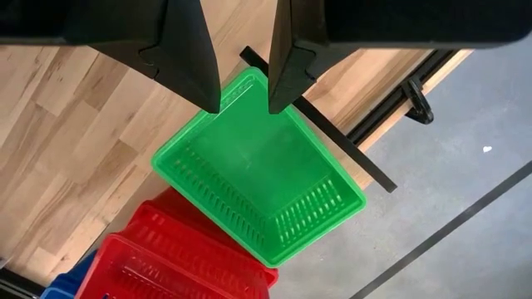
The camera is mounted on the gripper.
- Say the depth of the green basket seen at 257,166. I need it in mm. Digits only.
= 288
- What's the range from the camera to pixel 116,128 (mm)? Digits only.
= 427
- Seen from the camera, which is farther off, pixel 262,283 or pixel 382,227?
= pixel 382,227
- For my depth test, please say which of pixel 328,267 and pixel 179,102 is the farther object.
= pixel 328,267
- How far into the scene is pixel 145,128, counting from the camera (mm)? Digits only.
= 429
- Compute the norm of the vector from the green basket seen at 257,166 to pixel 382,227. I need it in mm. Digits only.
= 1549
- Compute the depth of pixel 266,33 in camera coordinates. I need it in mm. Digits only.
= 385
